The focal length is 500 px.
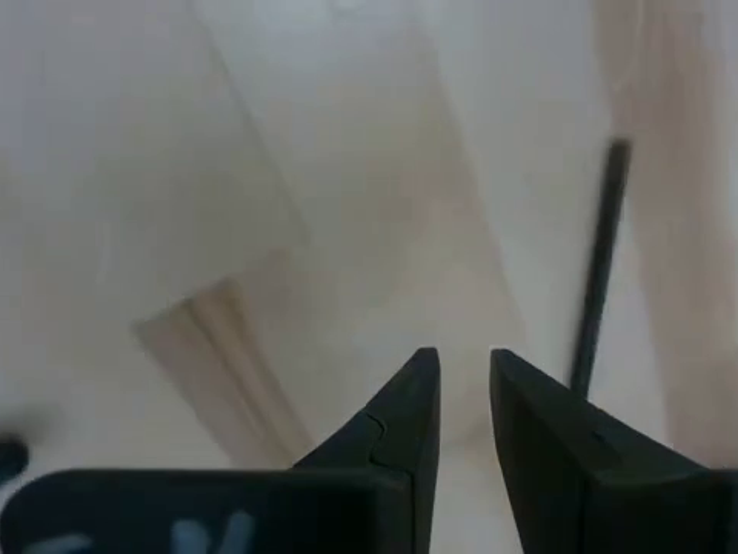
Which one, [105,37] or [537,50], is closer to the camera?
[105,37]

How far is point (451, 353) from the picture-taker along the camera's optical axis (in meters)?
0.138

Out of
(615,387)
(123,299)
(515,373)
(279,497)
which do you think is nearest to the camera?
(279,497)

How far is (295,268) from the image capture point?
119mm

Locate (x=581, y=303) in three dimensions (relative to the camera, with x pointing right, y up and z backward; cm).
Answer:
(6.5, -0.8, -14.7)

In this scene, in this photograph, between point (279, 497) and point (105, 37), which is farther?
point (105, 37)

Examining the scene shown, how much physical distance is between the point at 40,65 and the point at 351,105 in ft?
0.188

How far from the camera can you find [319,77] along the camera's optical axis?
0.108 meters

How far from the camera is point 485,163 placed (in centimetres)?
12.4

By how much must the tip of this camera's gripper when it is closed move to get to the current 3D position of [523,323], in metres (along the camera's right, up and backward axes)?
(0.024, 0.005, -0.035)

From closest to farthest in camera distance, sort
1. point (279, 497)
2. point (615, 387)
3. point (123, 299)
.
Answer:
point (279, 497), point (123, 299), point (615, 387)

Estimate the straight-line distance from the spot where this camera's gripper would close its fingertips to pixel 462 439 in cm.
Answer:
5.1

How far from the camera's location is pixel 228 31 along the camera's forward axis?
10.1 cm

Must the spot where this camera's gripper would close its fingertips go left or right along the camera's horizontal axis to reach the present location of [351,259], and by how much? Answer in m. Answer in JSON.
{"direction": "left", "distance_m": 0.025}

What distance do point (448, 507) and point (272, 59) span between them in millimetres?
135

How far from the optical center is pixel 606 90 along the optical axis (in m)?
0.128

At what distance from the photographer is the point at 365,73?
0.110 m

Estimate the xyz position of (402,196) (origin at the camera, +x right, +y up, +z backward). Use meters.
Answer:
(0.008, 0.020, -0.121)

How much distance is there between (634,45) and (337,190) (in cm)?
8.9

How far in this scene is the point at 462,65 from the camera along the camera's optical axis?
115 mm

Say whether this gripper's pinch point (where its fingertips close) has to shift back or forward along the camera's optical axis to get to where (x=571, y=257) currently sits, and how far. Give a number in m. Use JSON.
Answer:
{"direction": "forward", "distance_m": 0.033}

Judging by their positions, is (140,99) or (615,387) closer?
(140,99)

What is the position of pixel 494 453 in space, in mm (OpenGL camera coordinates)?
(40, -56, -154)

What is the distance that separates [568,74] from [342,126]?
61 millimetres

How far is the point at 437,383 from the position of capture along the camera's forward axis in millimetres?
86

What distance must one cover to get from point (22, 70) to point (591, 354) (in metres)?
0.157
